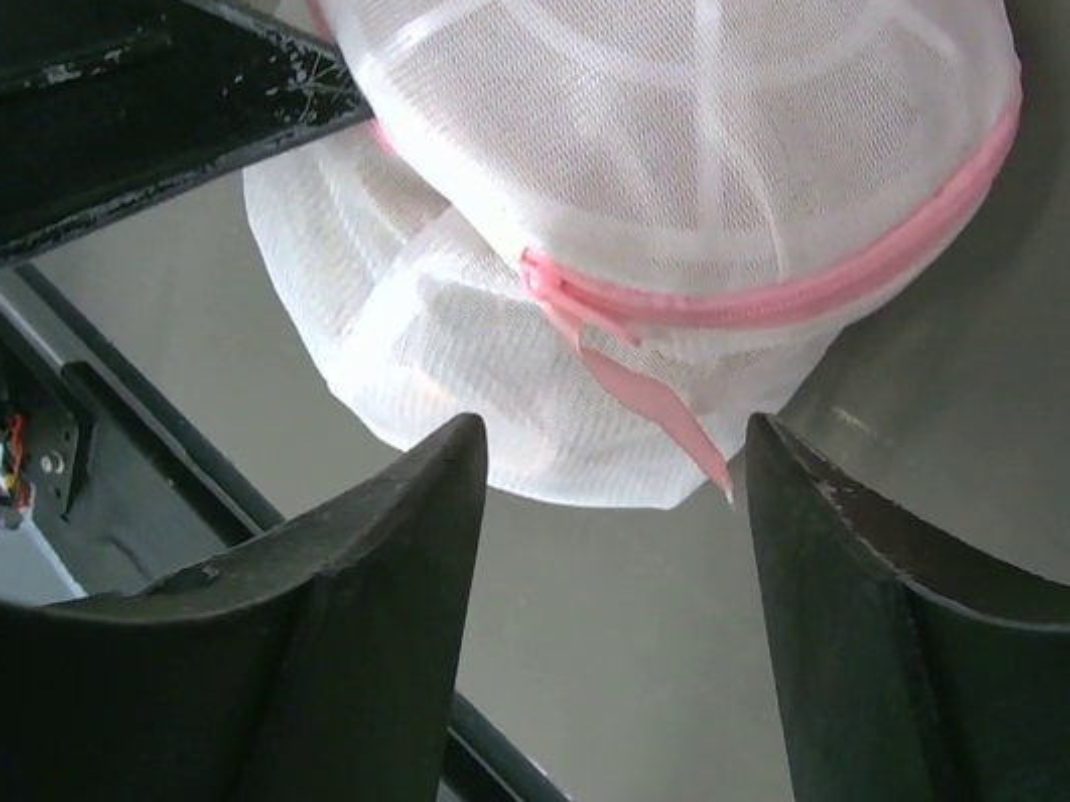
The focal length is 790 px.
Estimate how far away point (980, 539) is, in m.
0.20
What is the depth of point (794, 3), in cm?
15.8
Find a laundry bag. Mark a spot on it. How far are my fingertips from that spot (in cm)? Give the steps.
Where the fingertips would meet: at (614, 432), depth ~ 14.9 cm
Laundry bag: at (690, 85), depth ~ 15.0 cm
Ahead = object depth - fingertip depth = 15.0 - 14.9 = 0.1 cm
Right of the fingertips ~ 1.4 cm
Down from the fingertips ~ -6.6 cm
Total distance = sqrt(ahead**2 + right**2 + down**2) = sqrt(0.1**2 + 1.4**2 + (-6.6)**2) = 6.7 cm
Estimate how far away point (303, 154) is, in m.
0.19
